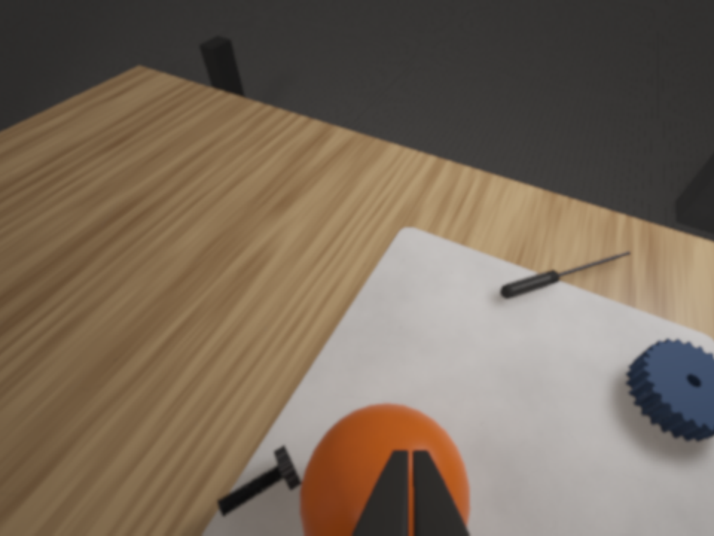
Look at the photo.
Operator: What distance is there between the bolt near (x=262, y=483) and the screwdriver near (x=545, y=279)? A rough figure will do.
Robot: about 20 centimeters
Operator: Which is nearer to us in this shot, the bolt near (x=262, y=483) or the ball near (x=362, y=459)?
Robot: the ball
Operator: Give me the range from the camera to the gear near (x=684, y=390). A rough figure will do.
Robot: about 19 centimeters
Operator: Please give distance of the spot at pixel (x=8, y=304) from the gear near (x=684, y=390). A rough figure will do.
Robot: about 39 centimeters
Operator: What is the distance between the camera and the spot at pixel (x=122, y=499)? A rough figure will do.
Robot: about 19 centimeters
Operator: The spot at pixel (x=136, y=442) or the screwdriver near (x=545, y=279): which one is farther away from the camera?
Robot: the screwdriver near (x=545, y=279)
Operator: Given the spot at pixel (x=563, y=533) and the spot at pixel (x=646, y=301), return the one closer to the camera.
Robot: the spot at pixel (x=563, y=533)
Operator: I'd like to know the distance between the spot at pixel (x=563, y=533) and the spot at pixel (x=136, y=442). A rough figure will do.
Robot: about 21 centimeters
